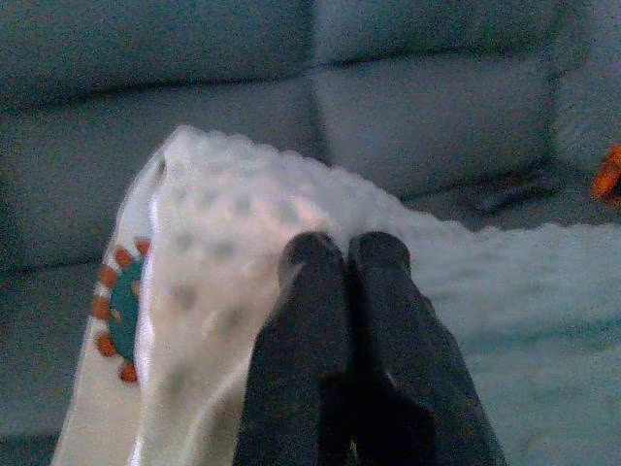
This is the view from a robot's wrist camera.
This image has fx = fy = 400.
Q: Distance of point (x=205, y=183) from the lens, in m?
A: 0.134 meters
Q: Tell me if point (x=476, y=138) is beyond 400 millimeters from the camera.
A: yes
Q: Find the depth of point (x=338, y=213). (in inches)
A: 4.4 inches
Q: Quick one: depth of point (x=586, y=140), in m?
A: 0.852 meters
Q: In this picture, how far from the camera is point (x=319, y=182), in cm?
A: 13.2 centimeters
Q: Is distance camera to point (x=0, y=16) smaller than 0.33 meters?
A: no
